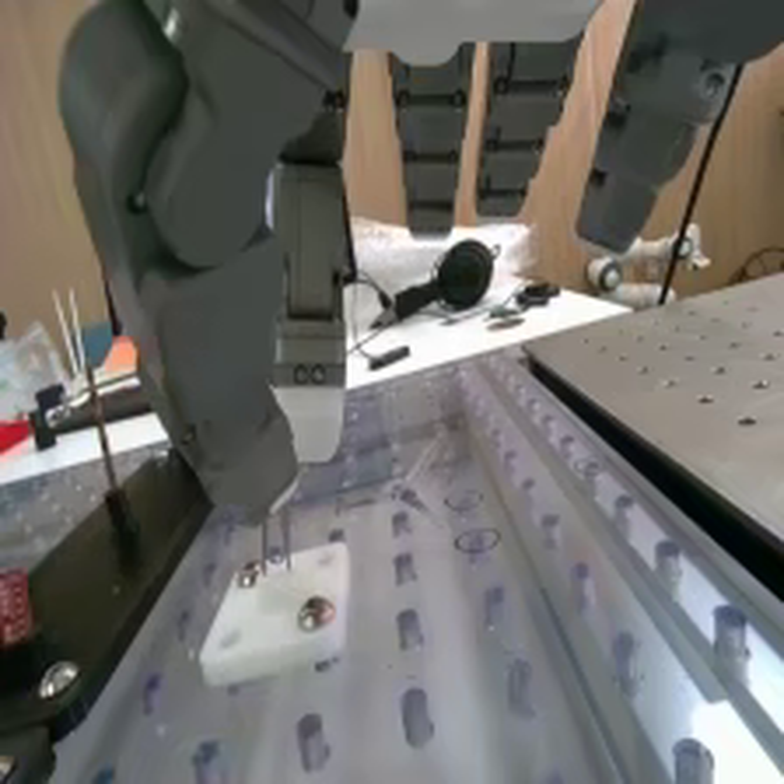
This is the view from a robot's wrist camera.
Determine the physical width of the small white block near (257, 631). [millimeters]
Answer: 28
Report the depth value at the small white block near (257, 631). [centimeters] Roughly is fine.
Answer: 13
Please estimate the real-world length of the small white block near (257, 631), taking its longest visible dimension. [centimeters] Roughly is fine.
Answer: 4
